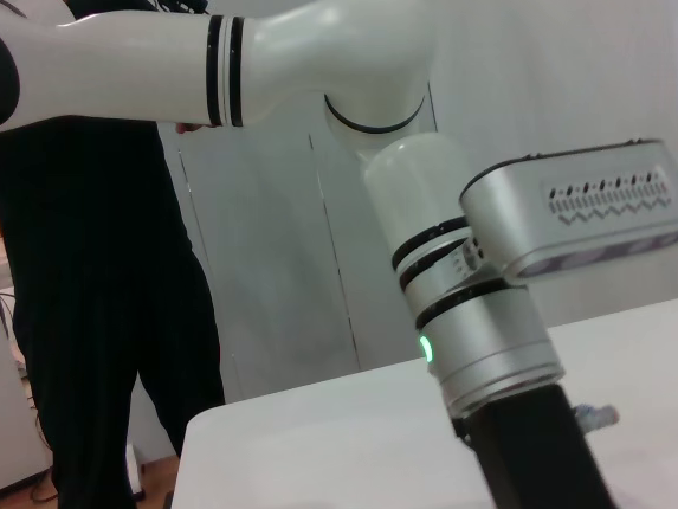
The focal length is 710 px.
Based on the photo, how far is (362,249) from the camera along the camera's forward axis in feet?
7.057

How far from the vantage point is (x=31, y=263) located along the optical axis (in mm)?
1229

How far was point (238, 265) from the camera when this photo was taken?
2075mm

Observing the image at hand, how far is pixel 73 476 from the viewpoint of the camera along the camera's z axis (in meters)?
1.299

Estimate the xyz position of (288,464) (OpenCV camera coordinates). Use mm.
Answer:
(-43, 178, 611)

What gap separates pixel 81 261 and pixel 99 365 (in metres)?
0.189

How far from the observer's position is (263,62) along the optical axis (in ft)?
1.460

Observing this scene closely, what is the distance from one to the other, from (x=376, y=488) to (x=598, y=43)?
3.050 feet

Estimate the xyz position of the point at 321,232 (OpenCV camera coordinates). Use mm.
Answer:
(-52, -65, 2104)

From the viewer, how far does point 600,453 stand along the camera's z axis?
1.774 feet

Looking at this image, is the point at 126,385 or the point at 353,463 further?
the point at 126,385

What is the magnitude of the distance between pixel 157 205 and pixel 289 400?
697 mm

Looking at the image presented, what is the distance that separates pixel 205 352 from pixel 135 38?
3.477 ft

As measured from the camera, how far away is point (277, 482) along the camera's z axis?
58.6 centimetres

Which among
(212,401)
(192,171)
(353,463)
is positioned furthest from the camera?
(192,171)

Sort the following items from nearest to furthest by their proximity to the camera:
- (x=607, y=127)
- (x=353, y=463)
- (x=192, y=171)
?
(x=353, y=463)
(x=607, y=127)
(x=192, y=171)

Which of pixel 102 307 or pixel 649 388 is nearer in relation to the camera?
pixel 649 388

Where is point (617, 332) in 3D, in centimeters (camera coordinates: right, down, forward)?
(29.2, 8.1, 75.0)

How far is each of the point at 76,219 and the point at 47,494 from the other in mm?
1282

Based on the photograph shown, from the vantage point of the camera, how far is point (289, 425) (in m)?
0.679

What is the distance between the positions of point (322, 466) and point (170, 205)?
2.847 ft

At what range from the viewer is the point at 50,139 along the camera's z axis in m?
1.184

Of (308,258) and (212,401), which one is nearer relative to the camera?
(212,401)
